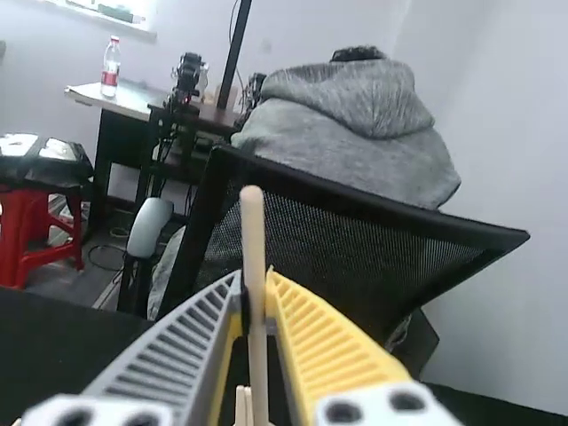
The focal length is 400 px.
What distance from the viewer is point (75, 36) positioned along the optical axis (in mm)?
1622

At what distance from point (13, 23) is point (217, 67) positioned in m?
0.834

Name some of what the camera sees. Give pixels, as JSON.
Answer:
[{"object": "mesh chair", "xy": [355, 257]}]

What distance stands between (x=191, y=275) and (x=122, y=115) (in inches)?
44.73

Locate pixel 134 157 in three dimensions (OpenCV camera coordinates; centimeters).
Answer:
(-55.5, -20.1, 160.4)

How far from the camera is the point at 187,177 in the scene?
1176 mm

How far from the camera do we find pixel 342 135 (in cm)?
65.5

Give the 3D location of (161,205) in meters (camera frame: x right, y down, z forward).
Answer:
(-0.229, -0.005, 0.816)

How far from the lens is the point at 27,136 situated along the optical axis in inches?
52.03

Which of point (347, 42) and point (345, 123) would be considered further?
point (347, 42)

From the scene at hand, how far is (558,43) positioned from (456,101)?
39.7 centimetres

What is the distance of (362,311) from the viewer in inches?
25.45

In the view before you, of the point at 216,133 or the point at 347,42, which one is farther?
the point at 347,42

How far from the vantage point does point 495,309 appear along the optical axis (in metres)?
1.021

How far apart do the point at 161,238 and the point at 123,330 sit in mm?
368

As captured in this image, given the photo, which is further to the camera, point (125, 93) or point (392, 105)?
point (125, 93)

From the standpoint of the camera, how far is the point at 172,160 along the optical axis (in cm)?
116.3

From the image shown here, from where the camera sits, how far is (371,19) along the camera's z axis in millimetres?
1623
